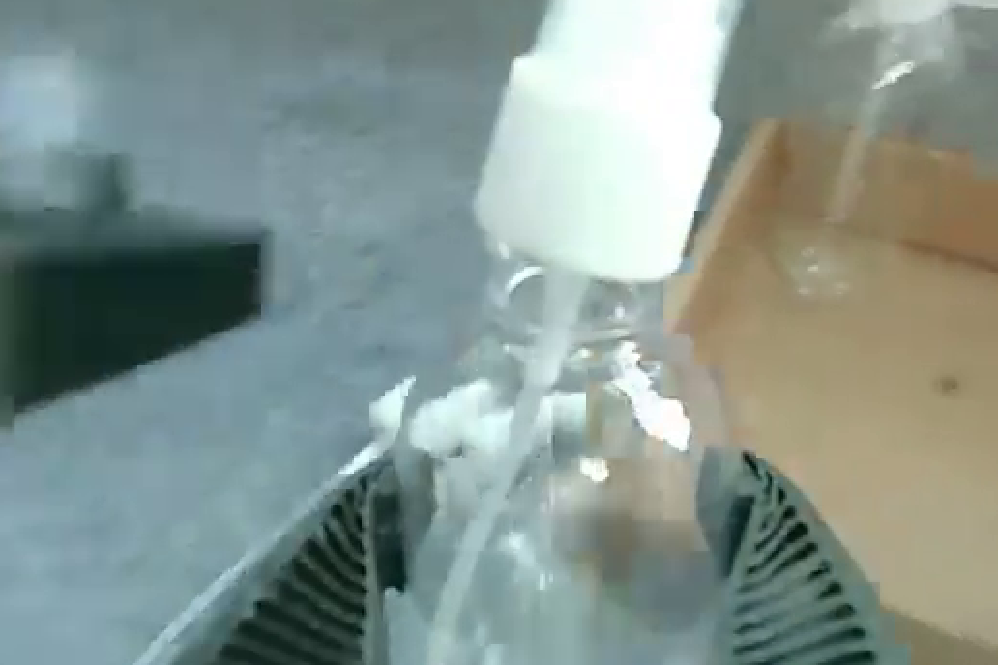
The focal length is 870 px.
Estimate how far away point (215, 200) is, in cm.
34.0
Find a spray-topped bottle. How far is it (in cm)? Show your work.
Position in the image: (873, 80)
Edge pixels: (815, 47), (947, 84)
Apparent size = √((947 − 815)² + (84 − 47)²) = 137 px
Real size ≈ 3.7 cm
Distance = focal length × real size / apparent size = 870 × 3.7 / 137 = 23.5 cm
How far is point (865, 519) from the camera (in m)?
0.244
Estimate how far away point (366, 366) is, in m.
0.286
